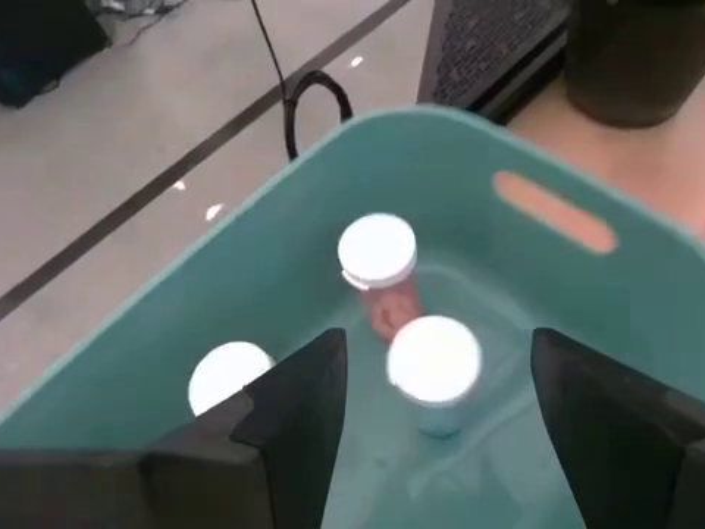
Distance of the teal bin at 632,288 from the lens? A rough figure will do.

Estimated at 154 millimeters.

Tell me how wide the amber white-capped medicine bottle at 376,250 is. A rough figure will do.

Approximately 23 millimeters.

Measure the amber white-capped medicine bottle at 376,250 to the teal bin at 632,288, straight line. A rough figure will do.

That's roughly 84 millimeters.

Guess how far the amber white-capped medicine bottle at 376,250 is from the lens. A rough figure will do.

Approximately 159 millimeters.

